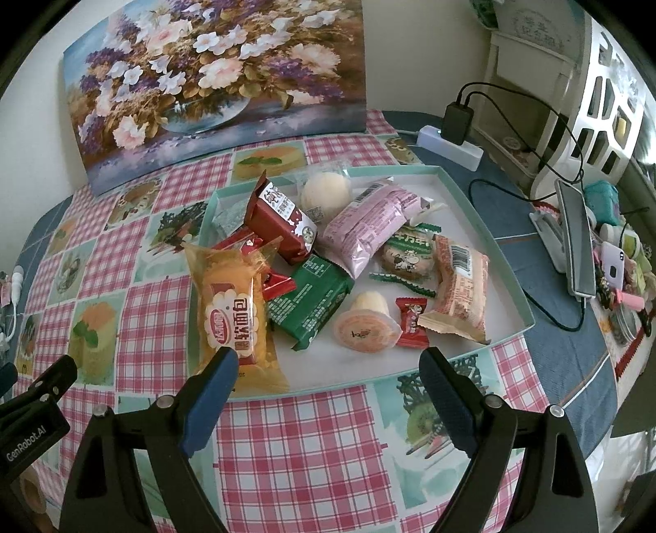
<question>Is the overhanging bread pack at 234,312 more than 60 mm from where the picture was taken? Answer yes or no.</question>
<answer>Yes</answer>
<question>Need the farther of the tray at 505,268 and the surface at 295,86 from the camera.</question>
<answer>The surface at 295,86</answer>
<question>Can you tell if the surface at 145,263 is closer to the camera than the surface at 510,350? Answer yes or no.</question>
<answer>No</answer>
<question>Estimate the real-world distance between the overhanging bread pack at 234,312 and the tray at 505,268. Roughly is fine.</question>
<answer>~248 mm</answer>
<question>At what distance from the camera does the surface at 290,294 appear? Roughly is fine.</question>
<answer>~196 mm</answer>
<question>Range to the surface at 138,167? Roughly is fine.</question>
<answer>~355 mm</answer>
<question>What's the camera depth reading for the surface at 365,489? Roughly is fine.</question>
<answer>~134 mm</answer>
